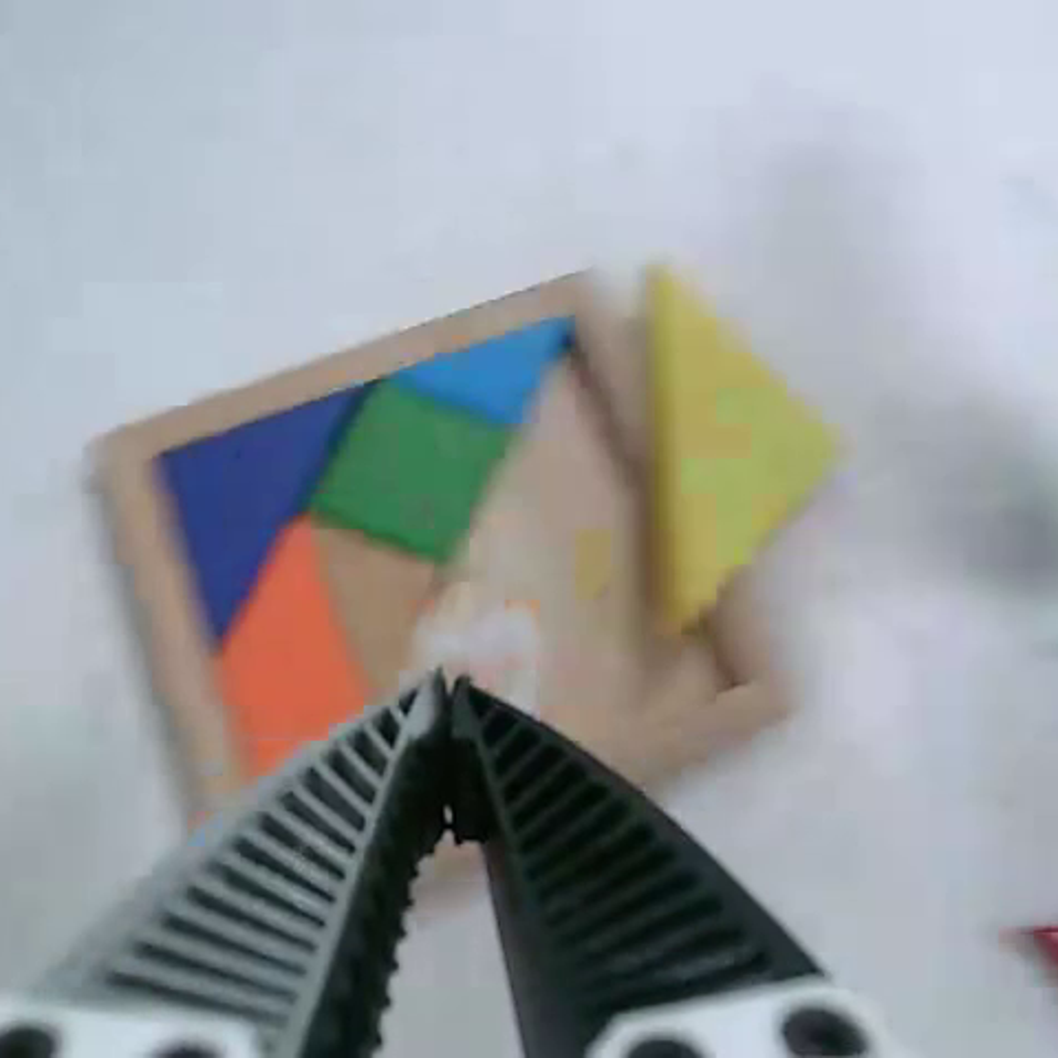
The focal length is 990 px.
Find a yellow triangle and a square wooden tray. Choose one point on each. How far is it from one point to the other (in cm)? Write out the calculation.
Yellow triangle: at (726, 441), depth ≈ 23.3 cm
Square wooden tray: at (133, 554), depth ≈ 21.8 cm
Difference across the image ≈ 13.6 cm
Depth difference = 23.3 - 21.8 = 1.5 cm
Straight-line distance = sqrt(difference across the image^2 + depth difference^2) = sqrt(13.6^2 + 1.5^2) = 13.7 cm
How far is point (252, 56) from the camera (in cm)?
27.1
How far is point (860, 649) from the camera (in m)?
0.231
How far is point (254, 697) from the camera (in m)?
0.208
